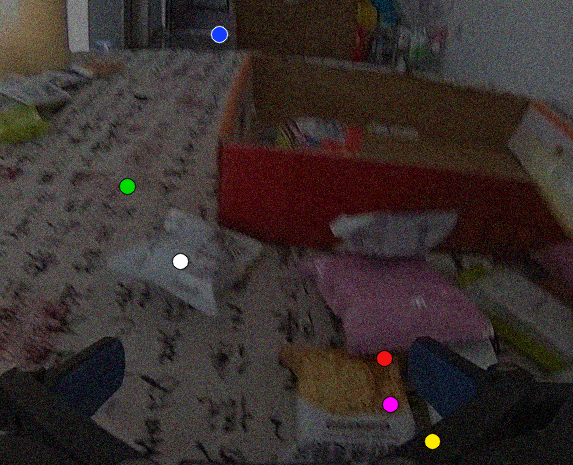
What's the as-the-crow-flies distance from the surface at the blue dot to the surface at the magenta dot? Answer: The surface at the blue dot and the surface at the magenta dot sit about 4665mm from each other.
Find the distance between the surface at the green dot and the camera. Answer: The depth of the surface at the green dot is 323mm.
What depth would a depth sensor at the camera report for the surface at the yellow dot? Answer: The camera sees the surface at the yellow dot at a depth of 67mm.
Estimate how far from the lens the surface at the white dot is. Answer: Relative to the camera, the surface at the white dot sits at a depth of 222mm.
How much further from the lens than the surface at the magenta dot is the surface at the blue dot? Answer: From the camera, the surface at the blue dot is more distant than the surface at the magenta dot by 4096mm.
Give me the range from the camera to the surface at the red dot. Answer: In this image, the depth of the surface at the red dot is roughly 187mm.
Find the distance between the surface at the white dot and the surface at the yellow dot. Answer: The distance of the surface at the white dot from the surface at the yellow dot is about 175mm.
